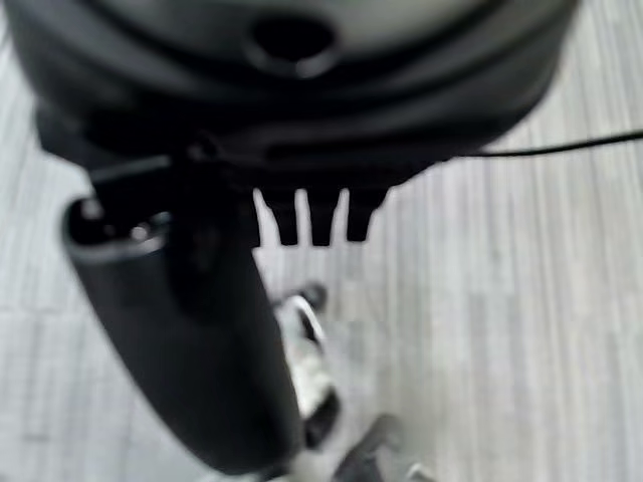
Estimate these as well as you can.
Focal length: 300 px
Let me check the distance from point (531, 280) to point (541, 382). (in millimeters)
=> Around 218mm.
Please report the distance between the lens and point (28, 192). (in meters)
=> The camera is 0.630m from point (28, 192).
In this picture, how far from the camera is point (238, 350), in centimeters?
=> About 7.3cm.
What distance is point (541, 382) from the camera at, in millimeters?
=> Point (541, 382) sits about 645mm away.
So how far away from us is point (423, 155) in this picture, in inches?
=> Approximately 2.3in.
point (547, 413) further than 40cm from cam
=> yes
